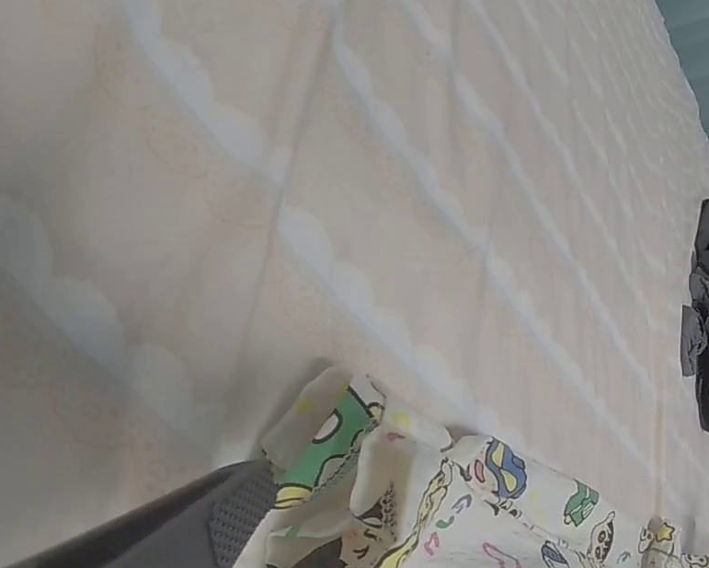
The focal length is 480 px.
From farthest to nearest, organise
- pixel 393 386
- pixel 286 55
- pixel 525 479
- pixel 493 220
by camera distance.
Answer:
pixel 493 220
pixel 525 479
pixel 393 386
pixel 286 55

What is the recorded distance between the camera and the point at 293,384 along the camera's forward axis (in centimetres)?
17.6

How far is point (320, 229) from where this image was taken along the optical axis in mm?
191

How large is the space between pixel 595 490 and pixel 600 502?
0.024m

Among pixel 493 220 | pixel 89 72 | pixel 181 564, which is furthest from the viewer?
pixel 493 220

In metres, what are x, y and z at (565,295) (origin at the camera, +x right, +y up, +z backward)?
(0.152, -0.011, -0.324)

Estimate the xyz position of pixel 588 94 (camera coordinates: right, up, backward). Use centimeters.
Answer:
(22.9, 19.3, -41.6)

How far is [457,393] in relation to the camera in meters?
0.235

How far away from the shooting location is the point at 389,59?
0.225m

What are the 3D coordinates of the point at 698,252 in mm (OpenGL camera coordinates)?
(596, 46, -688)

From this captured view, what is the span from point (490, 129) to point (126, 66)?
21.4 cm

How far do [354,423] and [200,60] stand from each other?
13.4cm

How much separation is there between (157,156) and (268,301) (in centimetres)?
6.1

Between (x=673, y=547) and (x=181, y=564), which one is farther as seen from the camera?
(x=673, y=547)

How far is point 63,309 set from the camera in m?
0.130

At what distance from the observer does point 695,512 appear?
0.524 m

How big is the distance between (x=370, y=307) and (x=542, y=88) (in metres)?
0.260

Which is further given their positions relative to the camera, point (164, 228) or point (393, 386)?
point (393, 386)

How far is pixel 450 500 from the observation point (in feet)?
0.526

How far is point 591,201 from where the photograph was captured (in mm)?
383

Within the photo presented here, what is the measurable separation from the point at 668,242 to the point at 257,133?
0.607 meters

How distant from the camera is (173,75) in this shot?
0.154 meters

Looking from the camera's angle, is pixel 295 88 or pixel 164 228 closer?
pixel 164 228
